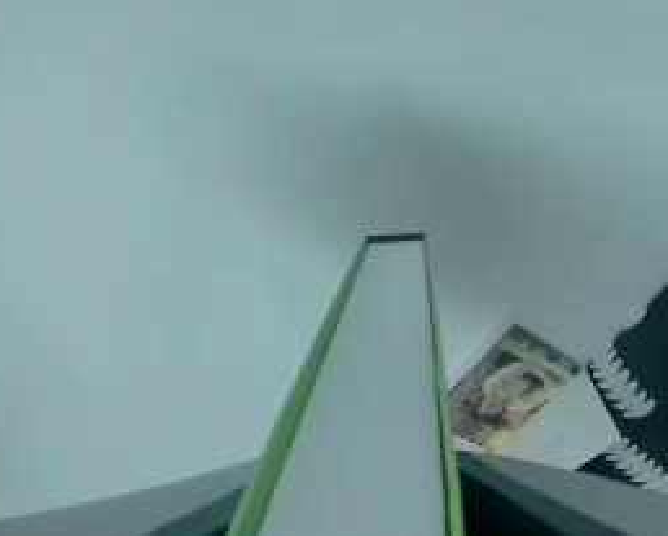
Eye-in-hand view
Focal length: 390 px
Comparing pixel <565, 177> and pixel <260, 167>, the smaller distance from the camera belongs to pixel <565, 177>.
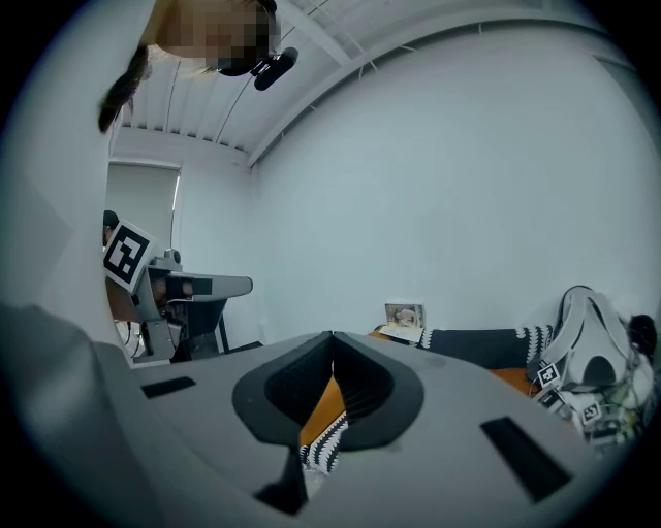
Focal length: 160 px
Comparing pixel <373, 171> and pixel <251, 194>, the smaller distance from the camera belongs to pixel <373, 171>.
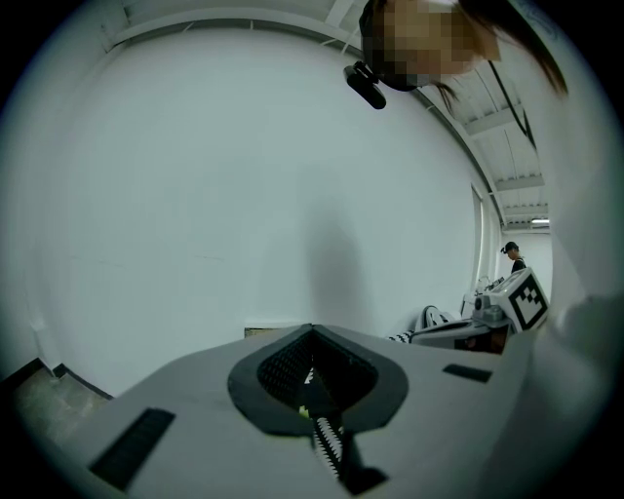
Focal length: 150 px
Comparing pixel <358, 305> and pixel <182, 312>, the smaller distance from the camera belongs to pixel <182, 312>.
